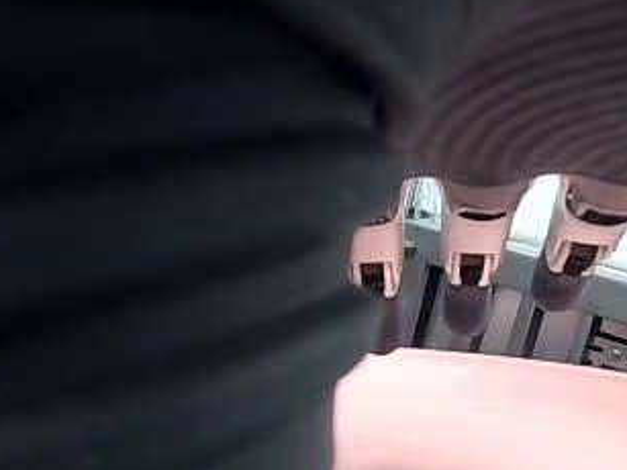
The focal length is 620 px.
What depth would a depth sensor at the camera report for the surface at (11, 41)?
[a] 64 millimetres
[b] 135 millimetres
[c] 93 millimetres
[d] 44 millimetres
d
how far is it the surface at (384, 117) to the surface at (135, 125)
26 millimetres
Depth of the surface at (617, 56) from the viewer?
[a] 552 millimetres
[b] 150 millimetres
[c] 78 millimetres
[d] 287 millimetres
c
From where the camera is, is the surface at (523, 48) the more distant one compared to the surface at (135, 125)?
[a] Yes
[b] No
a
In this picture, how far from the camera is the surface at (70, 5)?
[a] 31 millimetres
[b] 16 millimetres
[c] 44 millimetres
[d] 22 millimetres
c
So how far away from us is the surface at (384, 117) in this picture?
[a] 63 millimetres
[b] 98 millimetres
a
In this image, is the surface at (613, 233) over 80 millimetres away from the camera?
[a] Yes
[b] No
a
